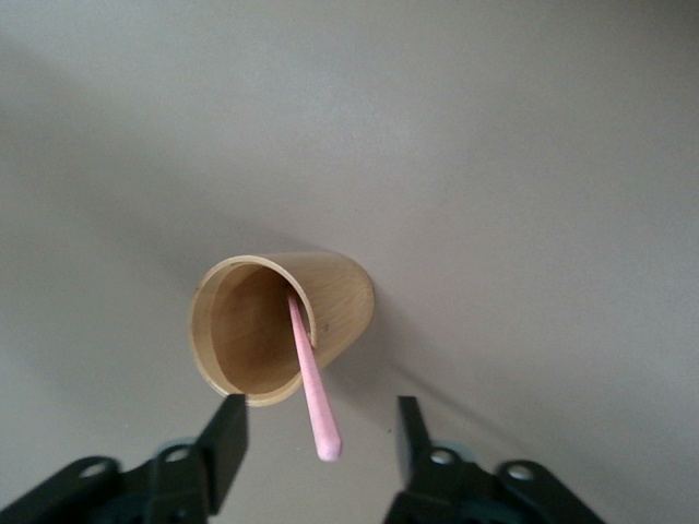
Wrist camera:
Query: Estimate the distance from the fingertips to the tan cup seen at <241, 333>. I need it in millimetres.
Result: 131 millimetres.
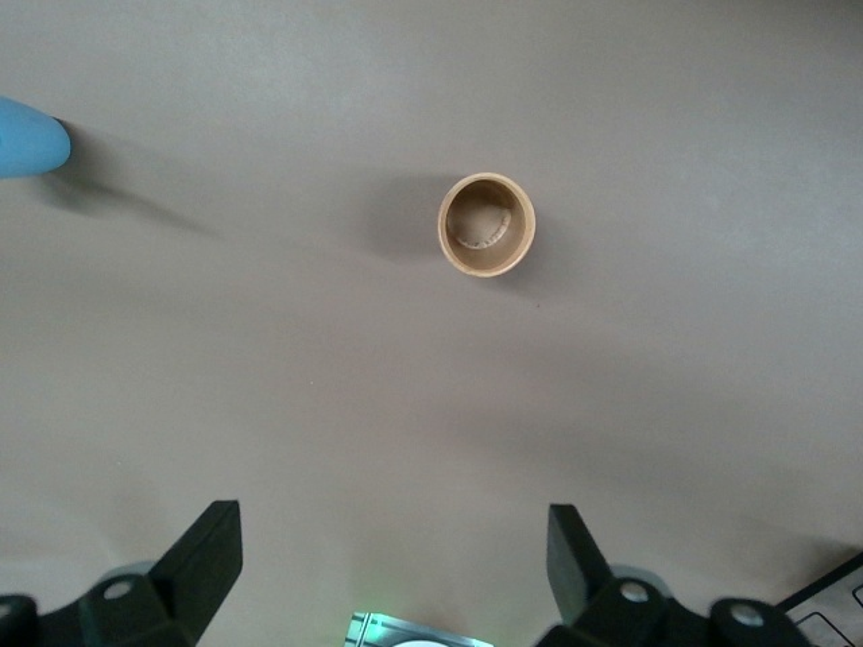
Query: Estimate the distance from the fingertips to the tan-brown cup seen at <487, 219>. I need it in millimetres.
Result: 412 millimetres.
